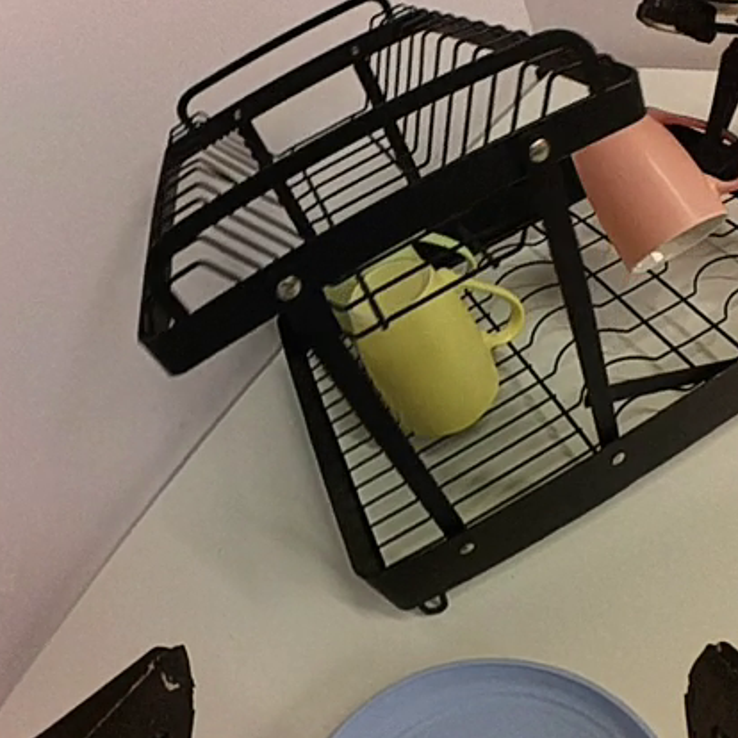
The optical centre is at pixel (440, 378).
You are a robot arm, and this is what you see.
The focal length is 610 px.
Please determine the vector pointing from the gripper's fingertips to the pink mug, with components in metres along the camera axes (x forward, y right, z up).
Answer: (0.263, 0.136, 0.161)
